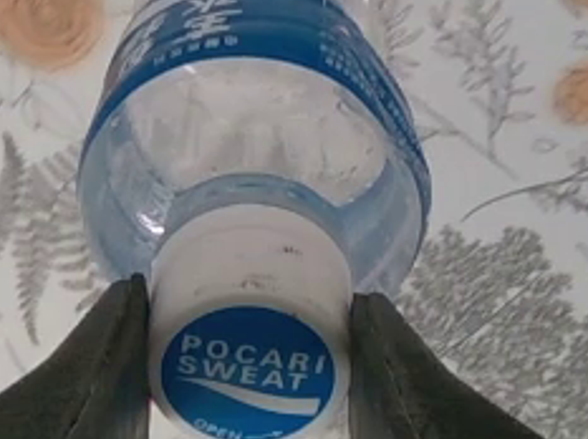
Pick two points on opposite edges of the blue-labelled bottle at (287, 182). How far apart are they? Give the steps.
Real span ≈ 6.1 cm
Edges: (93, 118), (423, 228)
Apparent span = √((423 - 93)² + (228 - 118)²) = 348 px
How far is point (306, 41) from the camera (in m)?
0.167
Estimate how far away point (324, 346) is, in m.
0.135
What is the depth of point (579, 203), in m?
0.315
